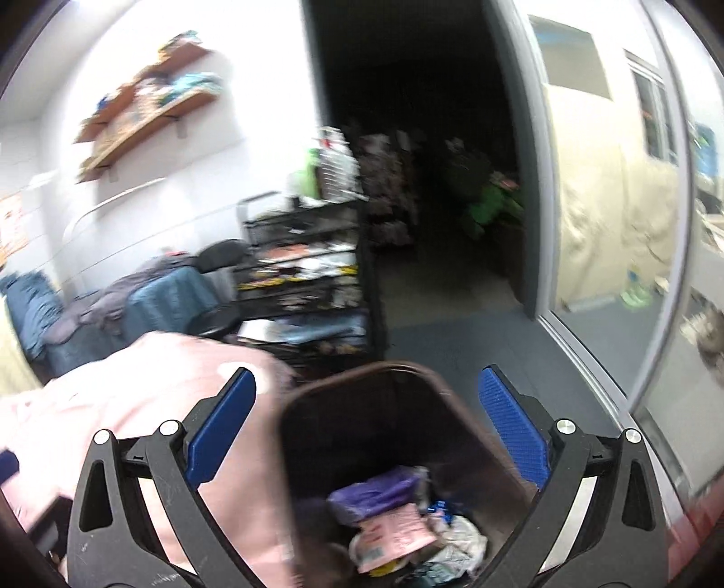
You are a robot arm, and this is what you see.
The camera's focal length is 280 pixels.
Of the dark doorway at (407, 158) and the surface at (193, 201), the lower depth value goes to the surface at (193, 201).
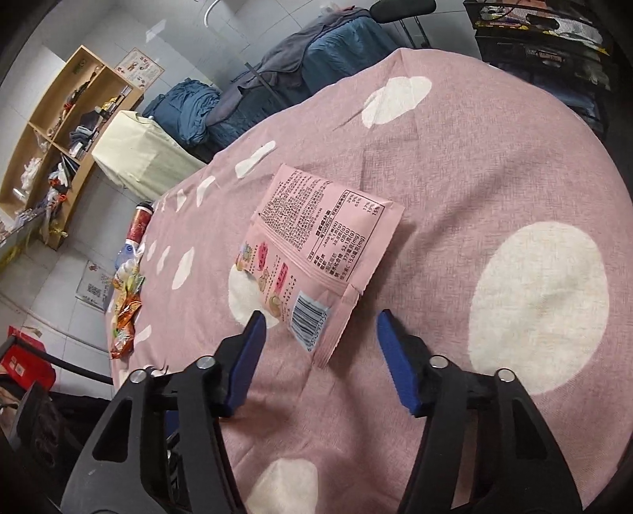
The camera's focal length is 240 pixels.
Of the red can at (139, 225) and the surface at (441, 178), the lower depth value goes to the surface at (441, 178).
